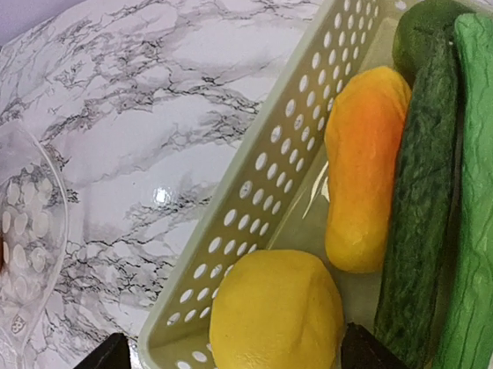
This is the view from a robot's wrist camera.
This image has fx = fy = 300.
Question: If I want the jaws centered on the dark cucumber at pixel column 423, row 196 vertically in the wrist view, how far up or down do I go? Report lengths in centimeters.
Answer: 4.3 centimetres up in the wrist view.

Question: what sideways move puts the gripper in line with the dark cucumber at pixel column 423, row 196? Report lengths in centimeters.
Answer: Should be 7.4 centimetres right.

Question: Determine the lateral and vertical displacement of the end effector required to align it with the pale green slotted plastic basket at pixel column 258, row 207 in the tool frame. Report lengths in centimeters.
Answer: 1.4 centimetres right and 1.3 centimetres up to line up with the pale green slotted plastic basket.

